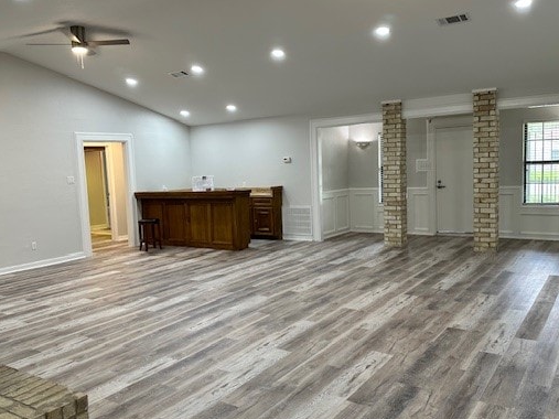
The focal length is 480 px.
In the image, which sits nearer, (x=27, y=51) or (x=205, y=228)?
(x=27, y=51)

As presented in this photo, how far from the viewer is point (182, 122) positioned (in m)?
10.0

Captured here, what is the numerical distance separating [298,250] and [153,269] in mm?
2389

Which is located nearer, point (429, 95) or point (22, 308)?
point (22, 308)

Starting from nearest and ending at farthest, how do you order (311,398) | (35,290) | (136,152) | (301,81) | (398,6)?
(311,398)
(398,6)
(35,290)
(301,81)
(136,152)

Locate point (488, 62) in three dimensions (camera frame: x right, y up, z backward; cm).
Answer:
(266, 187, -615)

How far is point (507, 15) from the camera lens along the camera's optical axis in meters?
4.94

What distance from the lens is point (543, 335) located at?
3733mm

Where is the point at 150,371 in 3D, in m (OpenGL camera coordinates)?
(-0.88, -1.11, -3.30)

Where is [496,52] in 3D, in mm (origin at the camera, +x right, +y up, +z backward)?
(2625, 1899, -5854)

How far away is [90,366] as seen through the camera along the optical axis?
341cm

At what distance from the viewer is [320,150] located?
893cm

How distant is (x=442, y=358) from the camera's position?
132 inches

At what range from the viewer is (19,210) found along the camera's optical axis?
7.09 m

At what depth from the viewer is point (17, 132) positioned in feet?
23.2

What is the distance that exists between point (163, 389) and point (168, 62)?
5044 millimetres

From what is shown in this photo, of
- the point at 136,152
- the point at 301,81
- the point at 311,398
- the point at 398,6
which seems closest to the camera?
the point at 311,398

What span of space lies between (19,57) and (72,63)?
0.75m

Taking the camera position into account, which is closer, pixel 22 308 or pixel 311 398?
pixel 311 398

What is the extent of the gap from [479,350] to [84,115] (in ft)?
23.0

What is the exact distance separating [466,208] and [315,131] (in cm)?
314

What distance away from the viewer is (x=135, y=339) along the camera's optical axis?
3.94 m

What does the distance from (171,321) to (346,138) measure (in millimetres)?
6522
